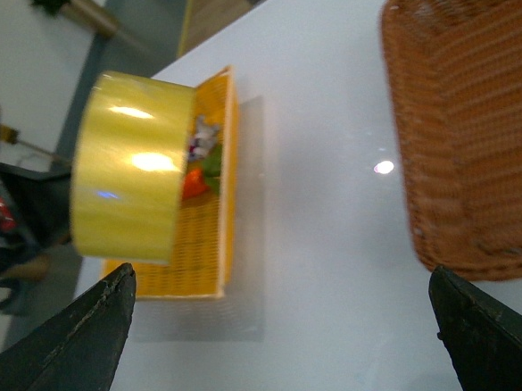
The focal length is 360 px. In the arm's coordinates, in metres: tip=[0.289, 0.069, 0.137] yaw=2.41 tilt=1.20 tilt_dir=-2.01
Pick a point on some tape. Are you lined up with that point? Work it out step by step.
Tape: at (129, 182)
Spot straight below the gripper: (463, 378)
Offset right in the image ≈ -0.073 m
Offset up in the image ≈ 0.056 m
Image right, in the arm's axes = (cos(yaw), sin(yaw)) = (cos(2.41), sin(2.41)) = (-0.744, 0.668)
Image up, in the arm's axes = (-sin(yaw), cos(yaw)) = (-0.668, -0.744)
Move = offset right × image right + offset up × image up = -0.073 × (-0.744, 0.668) + 0.056 × (-0.668, -0.744) = (0.017, -0.090) m
New position = tip + move = (0.289, 0.069) + (0.017, -0.090) = (0.306, -0.021) m
Length of the move = √(0.017² + (-0.090)²) = 0.092 m
Lined up (within 0.02 m)? 0.092 ≥ 0.02, so no
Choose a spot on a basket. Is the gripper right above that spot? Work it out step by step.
Basket: at (467, 128)
Spot straight below the gripper: (463, 378)
Offset right in the image ≈ 0.072 m
Offset up in the image ≈ 0.222 m
Image right, in the arm's axes = (cos(yaw), sin(yaw)) = (cos(2.41), sin(2.41)) = (-0.744, 0.668)
Image up, in the arm's axes = (-sin(yaw), cos(yaw)) = (-0.668, -0.744)
Move = offset right × image right + offset up × image up = 0.072 × (-0.744, 0.668) + 0.222 × (-0.668, -0.744) = (-0.202, -0.117) m
New position = tip + move = (0.289, 0.069) + (-0.202, -0.117) = (0.087, -0.048) m
Length of the move = √((-0.202)² + (-0.117)²) = 0.233 m
Lined up (within 0.02 m)? 0.233 ≥ 0.02, so no
